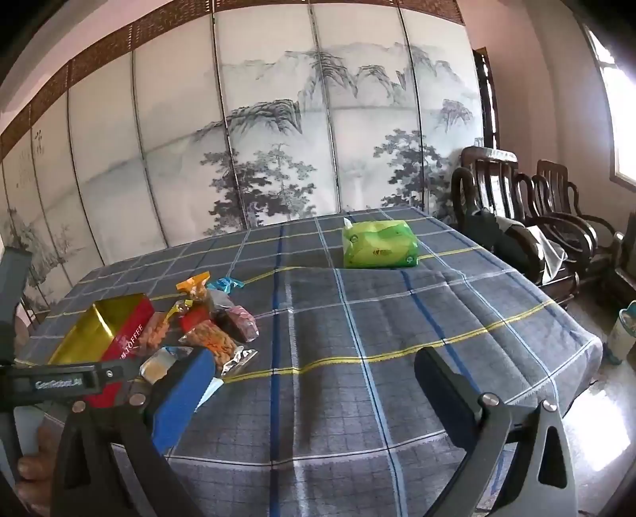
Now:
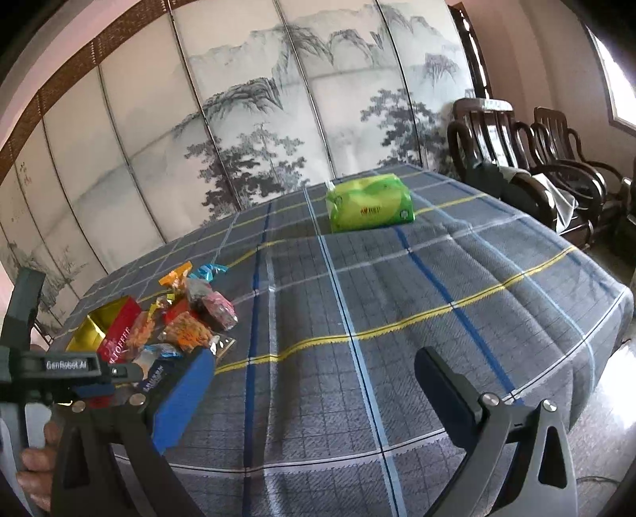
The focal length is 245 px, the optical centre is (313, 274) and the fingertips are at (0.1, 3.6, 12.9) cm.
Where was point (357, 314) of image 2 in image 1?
[367, 341]
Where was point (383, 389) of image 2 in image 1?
[388, 401]
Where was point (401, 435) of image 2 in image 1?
[402, 436]
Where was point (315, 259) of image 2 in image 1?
[332, 290]
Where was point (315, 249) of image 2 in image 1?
[332, 280]
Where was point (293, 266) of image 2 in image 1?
[312, 293]
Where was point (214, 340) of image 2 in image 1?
[239, 349]
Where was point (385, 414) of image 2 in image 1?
[390, 421]
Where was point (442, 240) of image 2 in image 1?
[440, 286]
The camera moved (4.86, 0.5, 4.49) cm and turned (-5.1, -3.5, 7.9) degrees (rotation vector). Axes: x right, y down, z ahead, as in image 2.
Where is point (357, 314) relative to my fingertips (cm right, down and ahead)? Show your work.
Match in image 1: (367, 341)
Lens distortion: too large to triangulate
Depth ≈ 24.1 cm
Right of the camera = (x - centre x) * depth / focal length = (357 - 313) * 24.1 / 245 = 4.3 cm
Down from the camera = (y - centre y) * depth / focal length = (314 - 274) * 24.1 / 245 = 3.9 cm
From the fingertips = (right, down, depth) - fingertips = (4.3, 3.9, 24.1) - (0.1, 3.6, 12.9) = (4.2, 0.3, 11.2) cm
Between the fingers? no
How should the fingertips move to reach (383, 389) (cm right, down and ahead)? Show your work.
Match in image 1: (388, 401)
Lens distortion: too large to triangulate
Depth ≈ 16.9 cm
Right of the camera ≈ 5.5 cm
Down from the camera ≈ 8.9 cm
From the fingertips = (right, down, depth) - fingertips = (5.5, 8.9, 16.9) - (0.1, 3.6, 12.9) = (5.4, 5.3, 4.0) cm
Between the fingers? no
